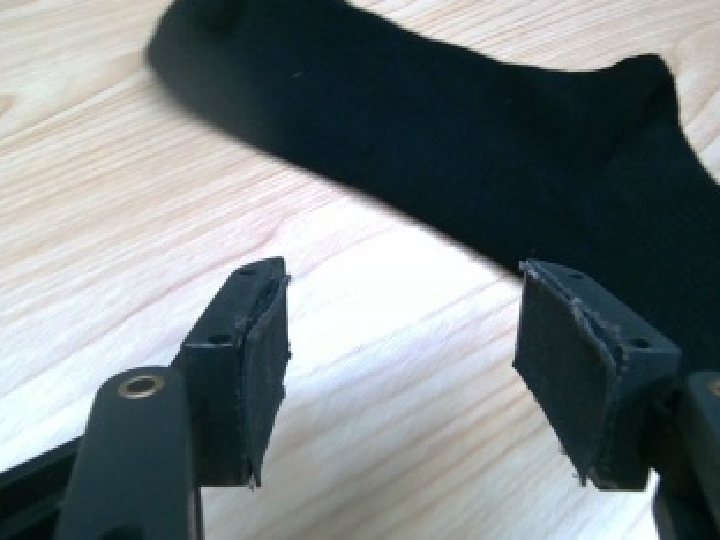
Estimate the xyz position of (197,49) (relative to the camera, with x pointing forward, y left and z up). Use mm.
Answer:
(172, 56, 76)

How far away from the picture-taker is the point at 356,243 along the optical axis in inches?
5.75

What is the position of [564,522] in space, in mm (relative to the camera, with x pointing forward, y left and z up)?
(111, -46, -56)

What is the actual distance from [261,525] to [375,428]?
3.2cm

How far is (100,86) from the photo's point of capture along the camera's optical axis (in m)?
0.172

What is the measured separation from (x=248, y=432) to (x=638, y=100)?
0.173 metres

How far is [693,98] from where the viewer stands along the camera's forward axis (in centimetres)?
19.3

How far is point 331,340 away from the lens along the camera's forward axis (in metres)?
0.130

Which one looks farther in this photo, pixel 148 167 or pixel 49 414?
pixel 148 167

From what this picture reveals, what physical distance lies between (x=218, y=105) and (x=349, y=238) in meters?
0.068

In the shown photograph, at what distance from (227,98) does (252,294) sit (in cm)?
10.4

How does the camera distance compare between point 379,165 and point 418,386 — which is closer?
point 418,386

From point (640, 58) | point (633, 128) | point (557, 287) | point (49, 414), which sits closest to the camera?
point (557, 287)

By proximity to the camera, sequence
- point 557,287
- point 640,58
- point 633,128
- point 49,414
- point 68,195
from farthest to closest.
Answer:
point 640,58 → point 633,128 → point 68,195 → point 49,414 → point 557,287

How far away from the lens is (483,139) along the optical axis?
0.549 feet

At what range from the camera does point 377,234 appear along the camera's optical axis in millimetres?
148

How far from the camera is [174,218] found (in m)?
0.146

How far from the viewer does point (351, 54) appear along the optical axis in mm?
183

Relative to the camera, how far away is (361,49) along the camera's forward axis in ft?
0.608

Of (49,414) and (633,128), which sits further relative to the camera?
(633,128)

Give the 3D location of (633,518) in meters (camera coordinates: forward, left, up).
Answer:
(0.113, -0.062, -0.056)

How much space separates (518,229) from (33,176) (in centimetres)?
14.7
